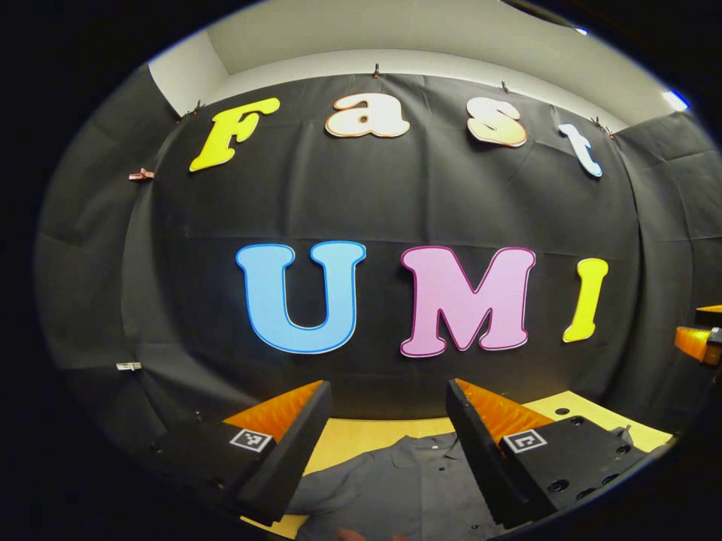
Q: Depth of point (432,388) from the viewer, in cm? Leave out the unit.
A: 56.7
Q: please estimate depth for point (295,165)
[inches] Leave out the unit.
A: 22.1
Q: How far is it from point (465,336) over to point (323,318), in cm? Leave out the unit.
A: 35.0
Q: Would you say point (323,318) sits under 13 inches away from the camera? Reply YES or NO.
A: NO
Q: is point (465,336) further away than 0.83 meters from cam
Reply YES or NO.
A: NO
